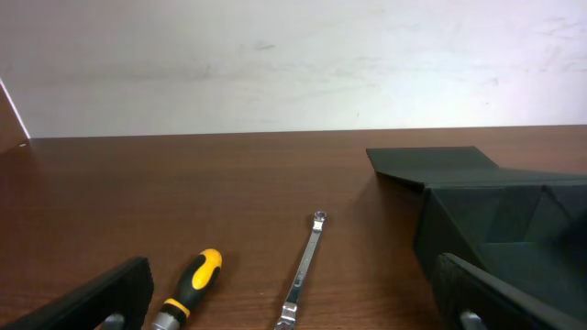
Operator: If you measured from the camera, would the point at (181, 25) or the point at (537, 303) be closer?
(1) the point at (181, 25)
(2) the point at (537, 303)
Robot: 2
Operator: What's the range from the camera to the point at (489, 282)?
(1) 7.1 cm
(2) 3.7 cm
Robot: 1
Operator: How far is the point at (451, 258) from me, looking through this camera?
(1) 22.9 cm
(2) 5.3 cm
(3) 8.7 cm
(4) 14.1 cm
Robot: 3
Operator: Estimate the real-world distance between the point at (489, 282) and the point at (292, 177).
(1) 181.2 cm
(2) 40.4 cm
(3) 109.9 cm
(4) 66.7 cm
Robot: 2
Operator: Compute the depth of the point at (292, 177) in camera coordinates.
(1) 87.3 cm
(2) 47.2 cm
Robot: 2
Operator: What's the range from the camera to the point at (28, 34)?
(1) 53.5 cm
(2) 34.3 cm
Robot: 1
